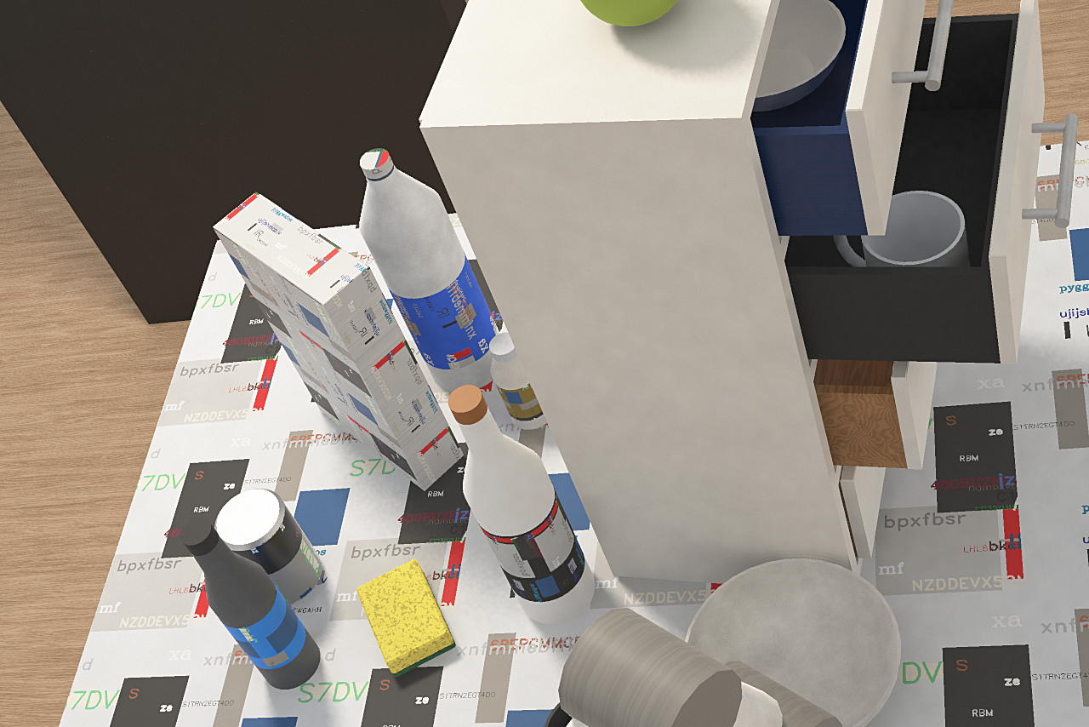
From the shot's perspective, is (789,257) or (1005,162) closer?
(1005,162)

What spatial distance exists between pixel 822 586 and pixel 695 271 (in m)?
0.41

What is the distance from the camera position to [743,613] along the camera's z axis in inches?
61.26

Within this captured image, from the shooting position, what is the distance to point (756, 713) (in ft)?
3.95

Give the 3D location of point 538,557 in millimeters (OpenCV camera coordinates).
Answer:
(-6, 176, 1552)

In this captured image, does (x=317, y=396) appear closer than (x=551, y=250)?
No

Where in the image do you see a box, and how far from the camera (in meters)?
[340, 338], 1.606 meters

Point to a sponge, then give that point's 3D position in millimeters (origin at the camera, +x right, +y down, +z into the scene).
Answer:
[405,618], at (-135, 247, 1653)

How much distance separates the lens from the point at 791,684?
1519 millimetres

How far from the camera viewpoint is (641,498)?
153.1 cm

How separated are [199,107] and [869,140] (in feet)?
5.88

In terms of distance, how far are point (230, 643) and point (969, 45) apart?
91.8cm

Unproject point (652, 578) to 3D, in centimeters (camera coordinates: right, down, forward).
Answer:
(10.3, 20.6, 163.7)

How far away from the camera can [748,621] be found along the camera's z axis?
5.105ft

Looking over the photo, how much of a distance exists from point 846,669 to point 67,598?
1.69m

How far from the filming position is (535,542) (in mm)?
1537

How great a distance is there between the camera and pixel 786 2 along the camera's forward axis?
1.38 metres

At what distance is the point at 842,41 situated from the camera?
131.1cm
